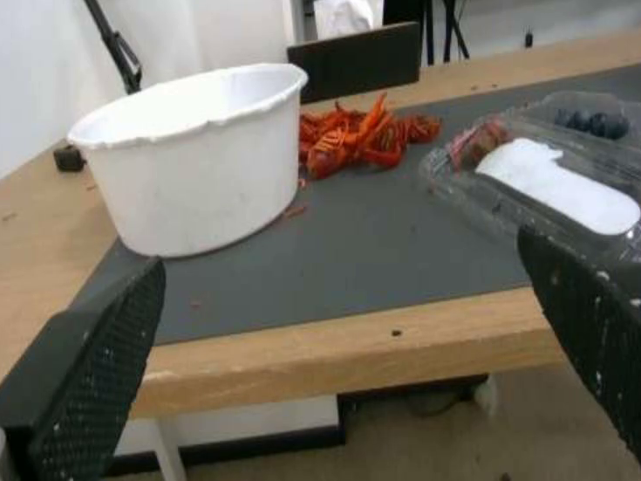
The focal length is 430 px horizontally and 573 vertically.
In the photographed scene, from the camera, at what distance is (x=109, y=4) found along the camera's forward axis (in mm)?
780

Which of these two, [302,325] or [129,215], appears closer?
[302,325]

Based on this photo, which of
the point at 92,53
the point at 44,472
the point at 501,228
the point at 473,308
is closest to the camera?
the point at 44,472

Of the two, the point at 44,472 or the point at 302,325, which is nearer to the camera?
the point at 44,472

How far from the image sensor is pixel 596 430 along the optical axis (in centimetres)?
113.1

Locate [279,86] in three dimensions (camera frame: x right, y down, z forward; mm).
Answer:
(-46, -130, 474)

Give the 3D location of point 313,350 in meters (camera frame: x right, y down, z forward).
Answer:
(-0.004, 0.050, 0.264)

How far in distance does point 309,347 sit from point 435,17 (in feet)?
8.36

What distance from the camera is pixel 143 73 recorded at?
2.711ft

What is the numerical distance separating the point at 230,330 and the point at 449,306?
0.14 m

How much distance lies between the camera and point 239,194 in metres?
0.36

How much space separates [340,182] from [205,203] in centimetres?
15.4

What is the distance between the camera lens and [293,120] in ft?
1.29

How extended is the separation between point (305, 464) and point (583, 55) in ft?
3.13

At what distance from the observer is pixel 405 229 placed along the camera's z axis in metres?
0.36

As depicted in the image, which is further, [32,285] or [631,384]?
[32,285]

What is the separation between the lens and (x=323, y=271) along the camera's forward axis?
1.074ft

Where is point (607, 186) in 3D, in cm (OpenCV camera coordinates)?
(20.4, -2.9, 30.7)

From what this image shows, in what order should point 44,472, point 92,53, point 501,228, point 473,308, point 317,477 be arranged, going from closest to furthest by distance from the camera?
point 44,472
point 473,308
point 501,228
point 92,53
point 317,477

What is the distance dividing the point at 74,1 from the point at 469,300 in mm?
832

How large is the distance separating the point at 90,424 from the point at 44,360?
1.3 centimetres

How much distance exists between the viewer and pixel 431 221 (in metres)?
0.36

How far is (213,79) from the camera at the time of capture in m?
0.51
